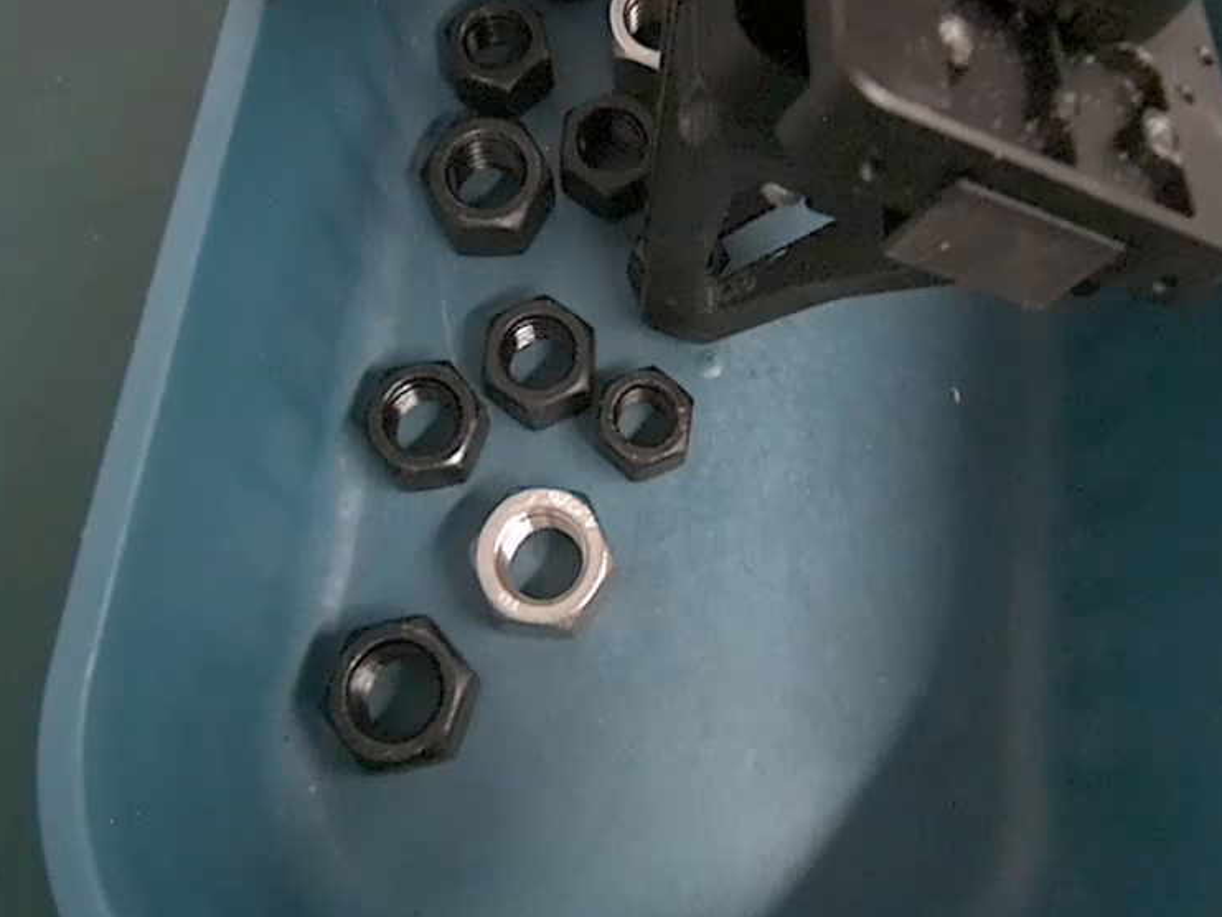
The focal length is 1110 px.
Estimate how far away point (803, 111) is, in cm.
12.5
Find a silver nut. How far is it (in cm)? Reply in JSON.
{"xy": [545, 510], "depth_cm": 20.3}
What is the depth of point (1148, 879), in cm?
16.7
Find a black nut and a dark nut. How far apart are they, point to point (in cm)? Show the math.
Black nut: at (533, 338), depth ≈ 21.9 cm
Dark nut: at (490, 180), depth ≈ 23.0 cm
Difference in the image plane ≈ 3.3 cm
Depth difference = 23.0 − 21.9 = 1.1 cm
Distance = √(difference in the image plane² + depth difference²) = √(3.3² + 1.1²) = 3.5 cm
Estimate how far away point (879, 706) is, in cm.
20.4
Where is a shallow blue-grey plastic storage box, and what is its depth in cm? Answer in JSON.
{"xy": [841, 874], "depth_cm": 19.4}
